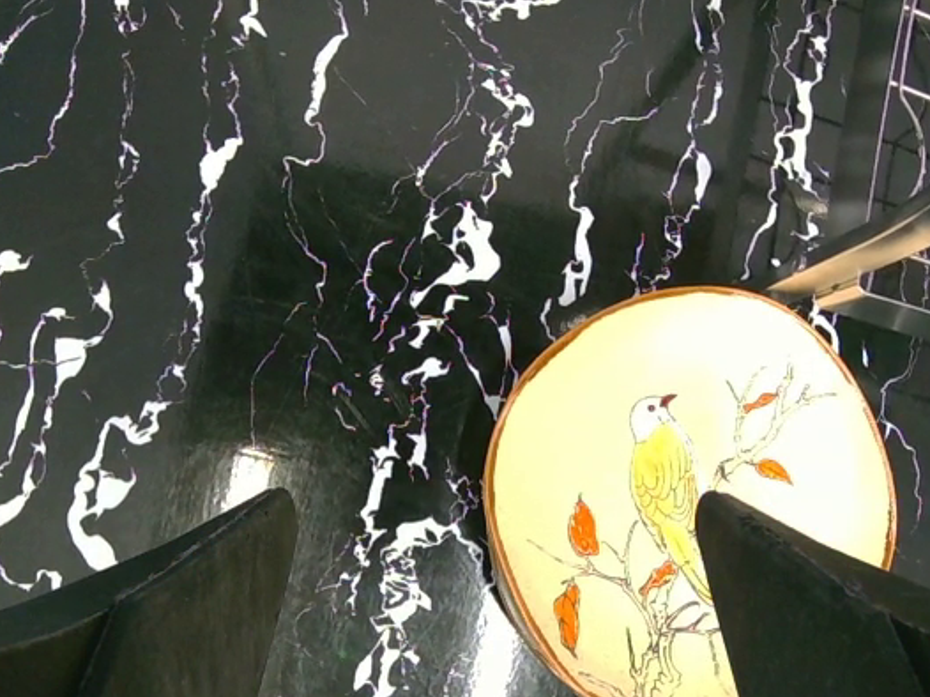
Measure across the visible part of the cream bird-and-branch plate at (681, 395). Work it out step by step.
Actual span ≈ 19.8 cm
Opposite edges: (530, 645), (828, 347)
Apparent span = sqrt((828 - 530)^2 + (645 - 347)^2) = 421 px
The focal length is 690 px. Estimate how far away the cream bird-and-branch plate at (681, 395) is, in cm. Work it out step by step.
Distance from the camera = focal length * actual span / apparent span = 690 * 19.8 / 421 = 32.5 cm
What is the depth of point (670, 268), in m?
0.357
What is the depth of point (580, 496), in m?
0.319
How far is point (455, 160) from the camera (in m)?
0.339
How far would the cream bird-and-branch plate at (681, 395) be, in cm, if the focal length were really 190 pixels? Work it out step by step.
Distance from the camera = focal length * actual span / apparent span = 190 * 19.8 / 421 = 8.9 cm
